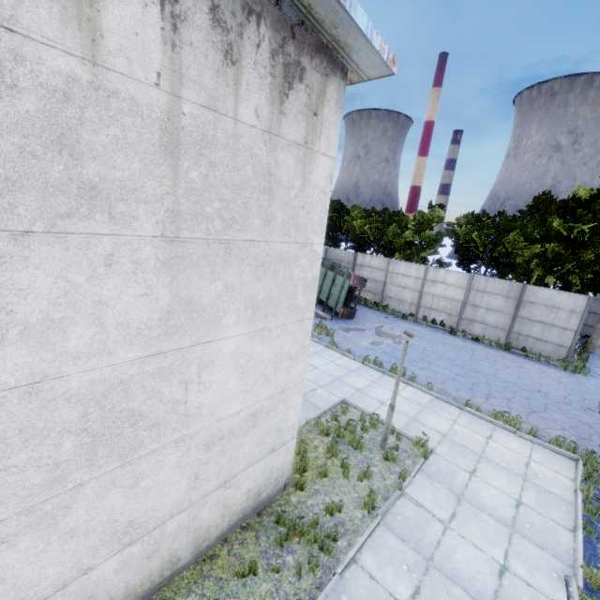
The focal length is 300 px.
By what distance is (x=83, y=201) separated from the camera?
2652mm

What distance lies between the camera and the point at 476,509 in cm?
664

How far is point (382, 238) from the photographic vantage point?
24453mm

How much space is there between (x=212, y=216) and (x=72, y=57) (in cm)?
169

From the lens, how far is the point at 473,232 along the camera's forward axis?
21.3 m

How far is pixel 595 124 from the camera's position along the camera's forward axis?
222 ft

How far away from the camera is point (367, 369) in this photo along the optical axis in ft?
41.2

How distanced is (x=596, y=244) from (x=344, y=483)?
2019 cm

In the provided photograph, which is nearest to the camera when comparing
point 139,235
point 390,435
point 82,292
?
point 82,292

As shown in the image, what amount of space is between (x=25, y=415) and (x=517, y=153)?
10265 centimetres

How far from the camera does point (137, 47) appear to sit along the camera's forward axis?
8.67ft

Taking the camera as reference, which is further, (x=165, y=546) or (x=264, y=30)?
(x=165, y=546)

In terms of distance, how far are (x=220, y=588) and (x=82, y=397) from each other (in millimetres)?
3996

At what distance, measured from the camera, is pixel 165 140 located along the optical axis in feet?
9.85

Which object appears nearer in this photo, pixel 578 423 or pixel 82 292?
pixel 82 292

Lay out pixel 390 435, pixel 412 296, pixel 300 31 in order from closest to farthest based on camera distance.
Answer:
pixel 300 31, pixel 390 435, pixel 412 296

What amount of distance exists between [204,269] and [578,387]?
1728 cm

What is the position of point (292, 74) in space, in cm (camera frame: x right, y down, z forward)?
(-9, -293, 389)

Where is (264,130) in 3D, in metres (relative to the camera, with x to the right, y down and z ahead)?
(-0.45, -2.15, 3.81)

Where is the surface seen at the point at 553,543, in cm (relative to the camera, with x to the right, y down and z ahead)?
(515, 494, 609)

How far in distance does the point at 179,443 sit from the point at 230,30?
5.01 metres

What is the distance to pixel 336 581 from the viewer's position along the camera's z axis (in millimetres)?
4840

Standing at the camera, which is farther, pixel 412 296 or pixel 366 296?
pixel 366 296
